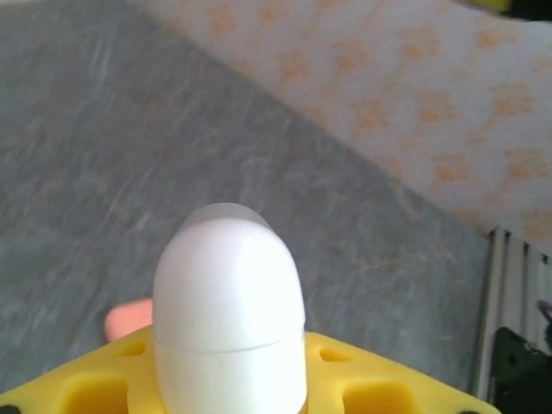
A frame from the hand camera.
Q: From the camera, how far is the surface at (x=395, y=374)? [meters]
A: 0.073 meters
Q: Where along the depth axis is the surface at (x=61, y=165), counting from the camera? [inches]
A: 17.4 inches
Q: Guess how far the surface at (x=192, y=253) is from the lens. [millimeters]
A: 66 millimeters
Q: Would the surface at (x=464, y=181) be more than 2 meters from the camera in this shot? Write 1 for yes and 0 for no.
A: 0
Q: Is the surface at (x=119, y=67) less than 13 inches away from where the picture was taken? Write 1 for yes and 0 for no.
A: 0
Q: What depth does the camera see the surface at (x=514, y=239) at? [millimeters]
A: 721 millimeters
